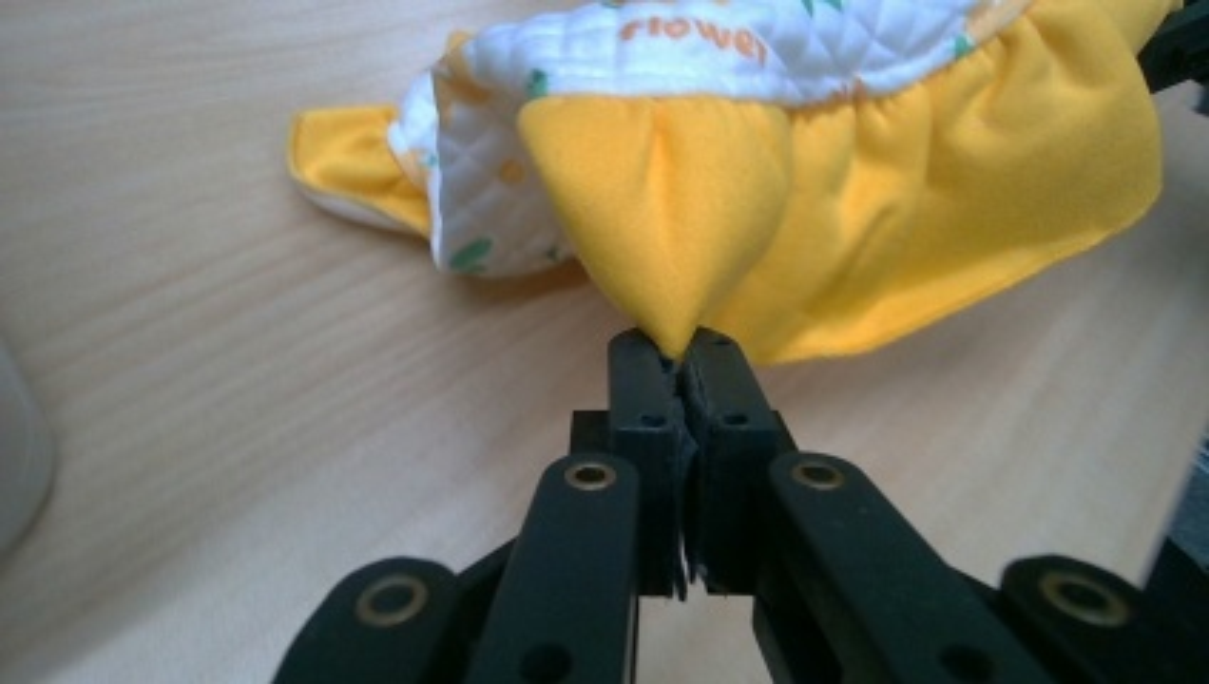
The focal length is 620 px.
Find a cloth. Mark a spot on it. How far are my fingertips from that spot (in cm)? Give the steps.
Where the fingertips would meet: pixel (657, 383), depth ≈ 11.4 cm
Cloth: pixel (802, 166), depth ≈ 14.4 cm
Ahead = object depth - fingertip depth = 14.4 - 11.4 = 3.0 cm
Right of the fingertips ≈ 3.7 cm
Down from the fingertips ≈ -4.9 cm
Total distance = sqrt(ahead^2 + right^2 + down^2) = sqrt(3.0^2 + 3.7^2 + (-4.9)^2) = 6.8 cm
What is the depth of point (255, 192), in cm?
20.5
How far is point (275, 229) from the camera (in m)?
0.199
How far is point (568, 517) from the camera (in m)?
0.066
